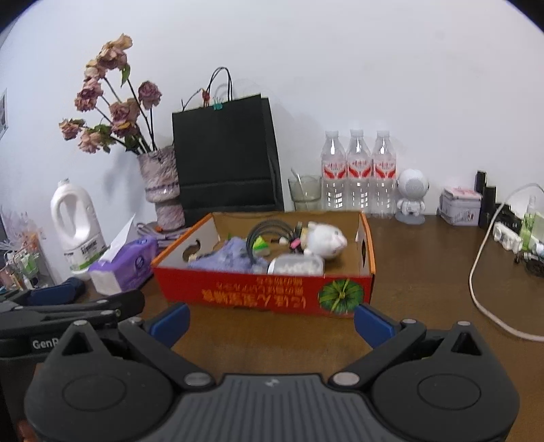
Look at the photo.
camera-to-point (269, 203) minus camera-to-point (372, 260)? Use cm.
28.7 cm
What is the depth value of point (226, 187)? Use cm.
60.2 cm
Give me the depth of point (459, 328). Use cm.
7.1 cm
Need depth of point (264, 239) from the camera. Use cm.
54.9 cm
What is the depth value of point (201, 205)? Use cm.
63.5 cm
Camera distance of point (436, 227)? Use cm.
53.4 cm
